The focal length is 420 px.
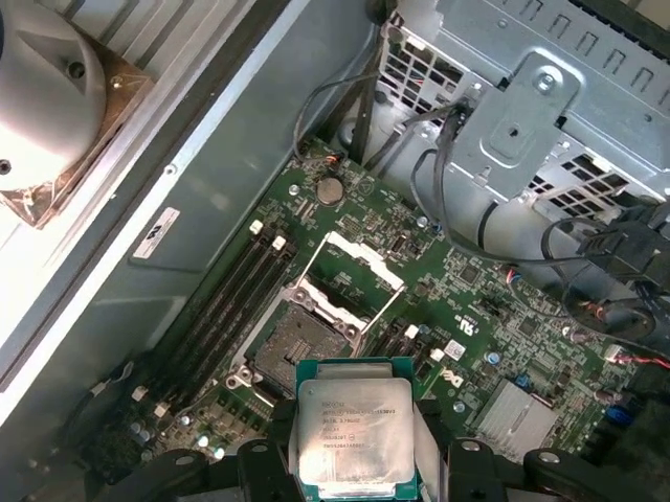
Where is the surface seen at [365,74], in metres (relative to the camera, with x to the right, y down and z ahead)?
(0.025, -0.138, 0.315)

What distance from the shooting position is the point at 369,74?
31.3cm

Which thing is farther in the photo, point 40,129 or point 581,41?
point 40,129

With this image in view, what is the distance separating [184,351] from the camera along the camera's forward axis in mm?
314

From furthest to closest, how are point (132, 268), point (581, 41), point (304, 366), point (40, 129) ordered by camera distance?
point (40, 129) → point (581, 41) → point (132, 268) → point (304, 366)

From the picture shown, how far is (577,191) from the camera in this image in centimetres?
28.6

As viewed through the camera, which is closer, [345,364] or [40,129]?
[345,364]

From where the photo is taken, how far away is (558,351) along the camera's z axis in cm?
30.8

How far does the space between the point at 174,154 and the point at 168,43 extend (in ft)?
0.80

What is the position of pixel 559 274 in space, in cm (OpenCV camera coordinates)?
(16.9, 1.4, 30.7)

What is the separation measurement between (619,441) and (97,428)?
37.1 centimetres

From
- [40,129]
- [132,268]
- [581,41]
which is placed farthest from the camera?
[40,129]

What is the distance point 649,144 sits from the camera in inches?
9.25

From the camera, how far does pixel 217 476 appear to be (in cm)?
10.4

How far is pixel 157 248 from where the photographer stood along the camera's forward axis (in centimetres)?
21.9

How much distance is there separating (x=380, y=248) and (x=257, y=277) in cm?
9.6

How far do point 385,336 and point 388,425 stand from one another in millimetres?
153

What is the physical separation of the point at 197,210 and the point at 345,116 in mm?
162

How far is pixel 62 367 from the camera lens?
0.21 meters

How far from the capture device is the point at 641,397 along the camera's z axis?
29.3cm

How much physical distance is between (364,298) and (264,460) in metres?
0.22

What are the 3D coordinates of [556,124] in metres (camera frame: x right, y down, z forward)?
(0.131, -0.077, 0.241)

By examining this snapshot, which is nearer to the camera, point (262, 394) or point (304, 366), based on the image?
point (304, 366)
